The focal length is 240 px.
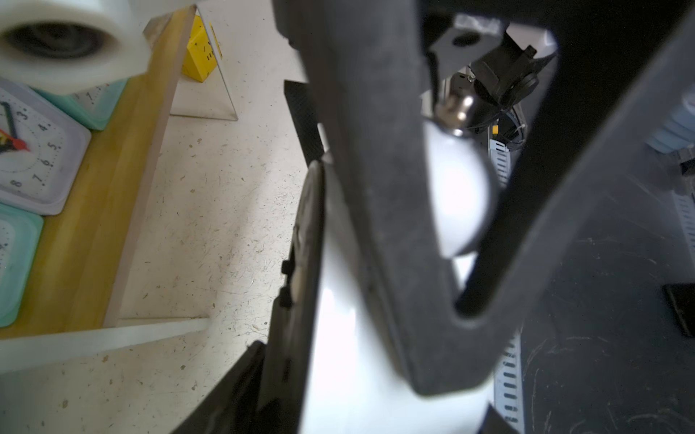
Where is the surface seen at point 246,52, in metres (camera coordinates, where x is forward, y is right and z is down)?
(0.426, -0.175, -0.271)

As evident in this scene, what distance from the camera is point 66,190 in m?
0.15

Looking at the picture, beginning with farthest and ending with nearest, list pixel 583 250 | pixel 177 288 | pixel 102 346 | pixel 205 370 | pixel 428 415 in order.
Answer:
1. pixel 583 250
2. pixel 177 288
3. pixel 205 370
4. pixel 102 346
5. pixel 428 415

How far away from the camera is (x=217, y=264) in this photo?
0.31m

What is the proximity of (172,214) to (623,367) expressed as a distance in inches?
25.40

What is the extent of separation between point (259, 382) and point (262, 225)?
276 mm

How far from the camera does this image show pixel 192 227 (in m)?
0.32

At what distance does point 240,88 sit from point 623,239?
0.69 meters

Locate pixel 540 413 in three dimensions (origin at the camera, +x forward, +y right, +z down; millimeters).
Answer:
(300, 242, 229)

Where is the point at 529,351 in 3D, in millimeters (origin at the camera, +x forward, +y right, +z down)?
(324, 245, 169)

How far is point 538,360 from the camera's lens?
1.054 feet

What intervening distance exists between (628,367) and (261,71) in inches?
27.30

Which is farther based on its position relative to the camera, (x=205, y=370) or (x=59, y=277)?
(x=205, y=370)

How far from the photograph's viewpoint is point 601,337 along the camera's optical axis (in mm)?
344

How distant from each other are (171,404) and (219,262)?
14.5 cm

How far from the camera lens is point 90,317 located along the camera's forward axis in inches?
5.49

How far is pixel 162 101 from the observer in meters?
0.19

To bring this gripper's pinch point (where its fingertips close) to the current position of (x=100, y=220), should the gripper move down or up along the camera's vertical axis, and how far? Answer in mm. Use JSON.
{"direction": "up", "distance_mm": 48}

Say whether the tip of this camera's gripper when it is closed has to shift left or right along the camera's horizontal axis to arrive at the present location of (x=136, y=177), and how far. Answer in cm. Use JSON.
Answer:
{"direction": "left", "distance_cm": 14.6}

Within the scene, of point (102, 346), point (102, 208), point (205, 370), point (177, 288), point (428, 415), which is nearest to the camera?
point (428, 415)

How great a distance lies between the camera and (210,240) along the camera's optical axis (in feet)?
1.04

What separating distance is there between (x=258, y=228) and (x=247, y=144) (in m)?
0.13

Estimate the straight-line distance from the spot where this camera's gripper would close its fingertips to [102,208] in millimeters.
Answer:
180

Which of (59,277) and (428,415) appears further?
(59,277)

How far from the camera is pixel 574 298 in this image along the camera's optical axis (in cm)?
35.9

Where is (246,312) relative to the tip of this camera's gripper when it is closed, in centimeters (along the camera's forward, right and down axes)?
(20.1, -12.2, 5.9)

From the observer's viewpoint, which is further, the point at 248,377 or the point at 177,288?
the point at 177,288
